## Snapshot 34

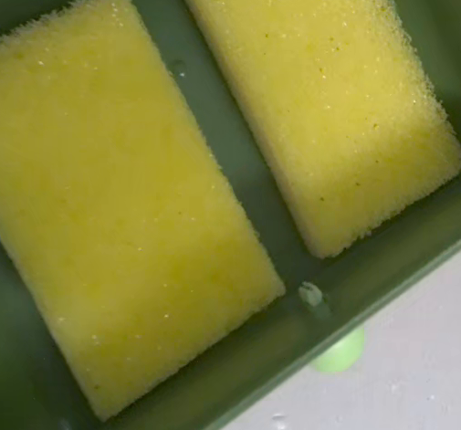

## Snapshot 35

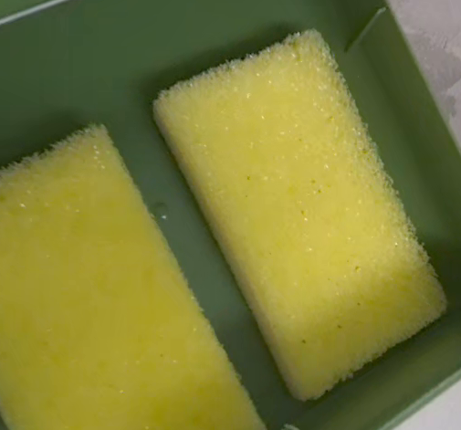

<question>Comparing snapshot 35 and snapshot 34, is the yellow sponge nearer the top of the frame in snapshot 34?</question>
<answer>yes</answer>
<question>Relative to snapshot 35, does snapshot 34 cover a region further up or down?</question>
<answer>down</answer>
